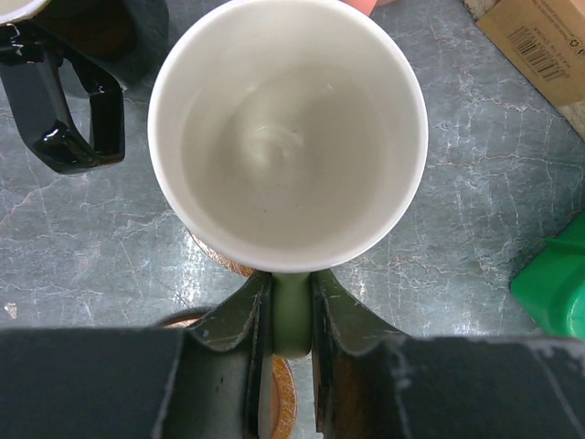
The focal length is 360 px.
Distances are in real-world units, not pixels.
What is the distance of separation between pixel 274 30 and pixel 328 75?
0.026m

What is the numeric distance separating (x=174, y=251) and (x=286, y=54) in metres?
0.137

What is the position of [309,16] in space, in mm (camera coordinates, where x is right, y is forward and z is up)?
(3, 108, 62)

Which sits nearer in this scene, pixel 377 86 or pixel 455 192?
pixel 377 86

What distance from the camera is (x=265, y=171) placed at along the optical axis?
7.54 inches

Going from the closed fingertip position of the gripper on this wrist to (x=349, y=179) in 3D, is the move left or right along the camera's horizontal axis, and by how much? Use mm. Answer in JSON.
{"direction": "right", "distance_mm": 23}

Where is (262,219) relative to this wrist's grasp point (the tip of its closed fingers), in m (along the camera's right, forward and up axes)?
(-0.014, 0.010, 0.020)

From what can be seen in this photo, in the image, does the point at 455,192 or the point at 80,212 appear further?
the point at 455,192

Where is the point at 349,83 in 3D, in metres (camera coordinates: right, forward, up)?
(0.018, 0.127, 0.049)

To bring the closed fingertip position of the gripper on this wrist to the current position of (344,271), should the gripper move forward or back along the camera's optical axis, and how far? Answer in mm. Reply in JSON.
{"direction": "forward", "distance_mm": 78}

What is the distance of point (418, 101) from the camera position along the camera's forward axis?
107mm

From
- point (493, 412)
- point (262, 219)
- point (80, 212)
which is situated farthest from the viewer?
point (80, 212)

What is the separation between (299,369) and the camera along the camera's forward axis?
228 mm

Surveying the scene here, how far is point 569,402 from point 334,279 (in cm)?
8.9

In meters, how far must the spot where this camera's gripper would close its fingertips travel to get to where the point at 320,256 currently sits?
0.038

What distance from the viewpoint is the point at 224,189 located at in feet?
0.501

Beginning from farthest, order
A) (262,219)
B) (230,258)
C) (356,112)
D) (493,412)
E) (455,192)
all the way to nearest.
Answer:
(455,192) > (262,219) > (356,112) > (230,258) > (493,412)

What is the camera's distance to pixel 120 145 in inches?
5.66

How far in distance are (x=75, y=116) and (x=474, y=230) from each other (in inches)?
9.87

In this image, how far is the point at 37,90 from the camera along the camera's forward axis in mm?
105

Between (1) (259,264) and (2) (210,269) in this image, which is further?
(2) (210,269)

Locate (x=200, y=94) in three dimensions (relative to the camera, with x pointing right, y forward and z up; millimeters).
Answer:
(-32, 119, 42)

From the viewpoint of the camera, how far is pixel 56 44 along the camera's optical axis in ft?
0.361

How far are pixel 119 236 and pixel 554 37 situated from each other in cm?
26.6

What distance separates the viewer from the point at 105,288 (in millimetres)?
208

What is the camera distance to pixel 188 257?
8.41 inches

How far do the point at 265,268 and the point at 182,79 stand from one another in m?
0.062
